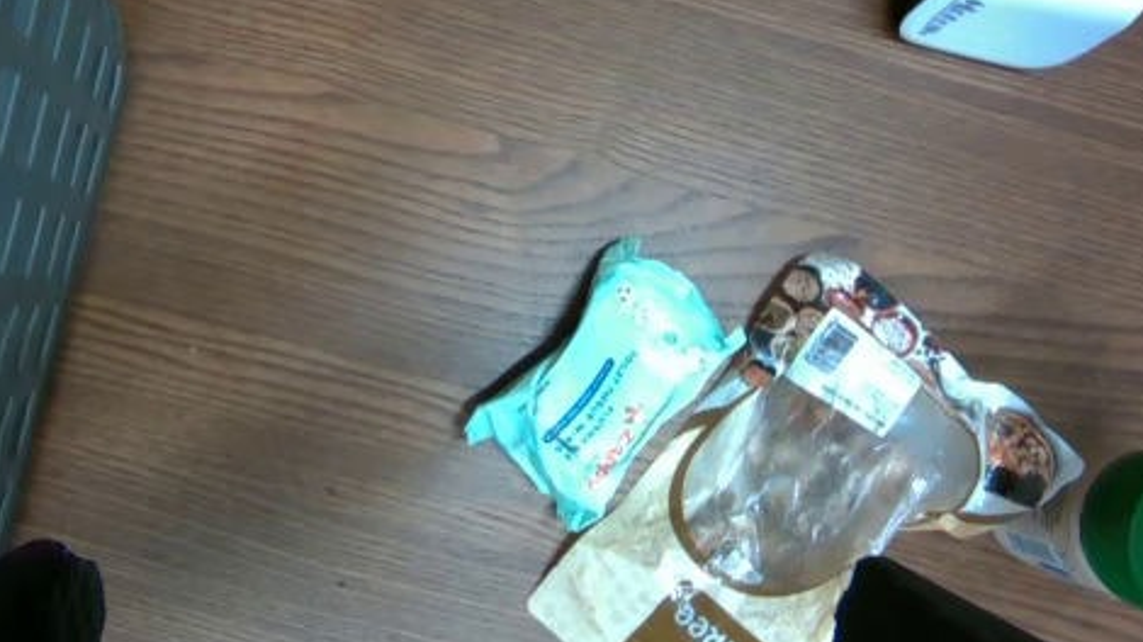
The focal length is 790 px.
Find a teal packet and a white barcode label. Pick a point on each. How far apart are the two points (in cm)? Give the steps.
Teal packet: pixel (582, 409), depth: about 35.4 cm
White barcode label: pixel (845, 368), depth: about 35.9 cm
Difference in the image plane: about 12.2 cm
Depth difference = 35.9 - 35.4 = 0.5 cm
Distance = sqrt(difference in the image plane^2 + depth difference^2) = sqrt(12.2^2 + 0.5^2) = 12.2 cm
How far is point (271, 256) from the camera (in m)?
0.379
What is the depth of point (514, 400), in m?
0.358
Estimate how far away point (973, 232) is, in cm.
40.3
